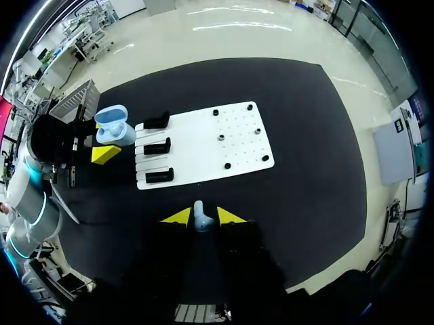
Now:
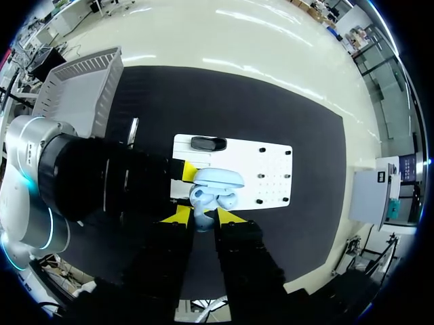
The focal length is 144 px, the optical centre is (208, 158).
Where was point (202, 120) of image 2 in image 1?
[155, 107]
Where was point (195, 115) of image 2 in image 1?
[149, 106]
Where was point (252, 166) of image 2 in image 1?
[208, 131]
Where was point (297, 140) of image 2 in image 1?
[262, 94]
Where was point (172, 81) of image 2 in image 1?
[132, 89]
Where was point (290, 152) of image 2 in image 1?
[253, 106]
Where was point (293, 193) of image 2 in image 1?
[275, 149]
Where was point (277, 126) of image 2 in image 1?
[231, 88]
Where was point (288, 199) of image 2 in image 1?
[270, 157]
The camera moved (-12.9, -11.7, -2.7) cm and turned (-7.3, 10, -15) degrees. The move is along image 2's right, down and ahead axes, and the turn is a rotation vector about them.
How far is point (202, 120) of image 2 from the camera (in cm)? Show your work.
Match in image 1: (155, 107)
Lens distortion: too large to triangulate
Estimated depth: about 30.6 cm
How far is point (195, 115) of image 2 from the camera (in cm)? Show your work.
Match in image 1: (149, 106)
Lens distortion: too large to triangulate
Estimated depth: about 30.5 cm
